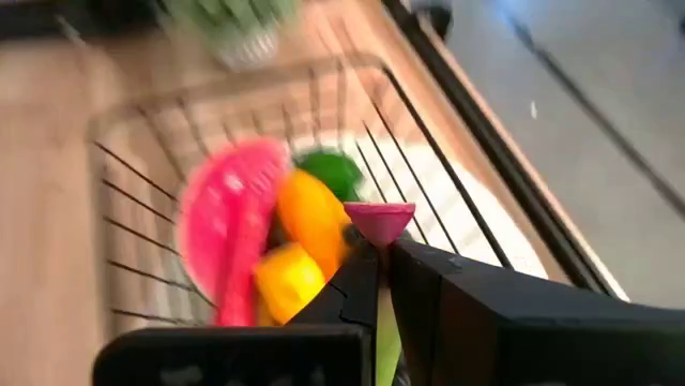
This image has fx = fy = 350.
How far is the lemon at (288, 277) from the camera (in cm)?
22.4
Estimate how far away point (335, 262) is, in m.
0.24
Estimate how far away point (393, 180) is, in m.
0.37
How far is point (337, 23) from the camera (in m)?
0.49
